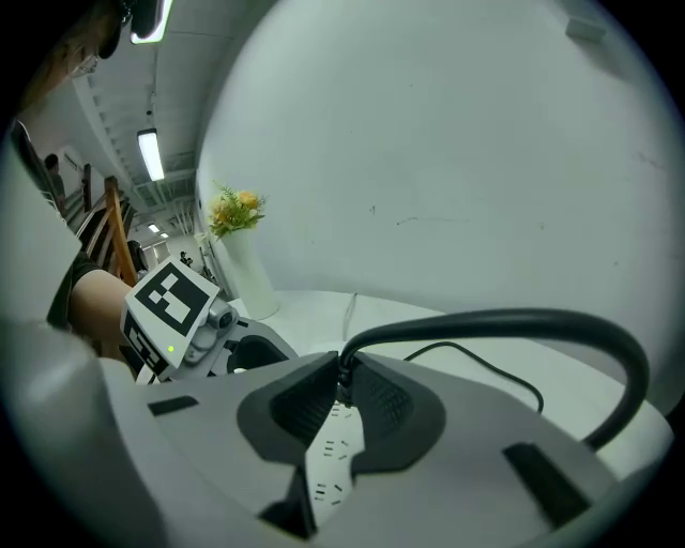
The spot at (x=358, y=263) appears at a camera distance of 43.3 cm.
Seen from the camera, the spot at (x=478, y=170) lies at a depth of 19.1 cm.
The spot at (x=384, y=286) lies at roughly 40.2 cm from the camera.
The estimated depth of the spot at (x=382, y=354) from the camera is 24.0 cm.
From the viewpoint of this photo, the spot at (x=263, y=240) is 76.7 cm away.
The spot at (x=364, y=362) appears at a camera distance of 8.9 cm.
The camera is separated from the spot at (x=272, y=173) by 53.3 cm.
